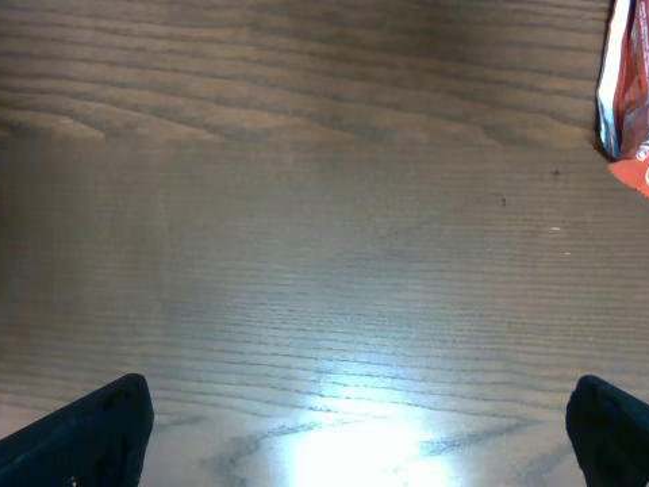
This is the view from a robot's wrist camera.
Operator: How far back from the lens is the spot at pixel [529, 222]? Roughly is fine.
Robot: Approx. 0.27 m.
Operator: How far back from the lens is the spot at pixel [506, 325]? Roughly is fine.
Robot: Approx. 0.28 m.
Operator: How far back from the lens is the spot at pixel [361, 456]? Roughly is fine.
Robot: Approx. 0.29 m.
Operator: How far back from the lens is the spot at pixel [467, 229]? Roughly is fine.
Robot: Approx. 0.28 m.
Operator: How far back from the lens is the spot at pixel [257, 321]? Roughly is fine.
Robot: Approx. 0.29 m.
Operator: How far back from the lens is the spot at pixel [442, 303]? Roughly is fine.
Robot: Approx. 0.28 m.
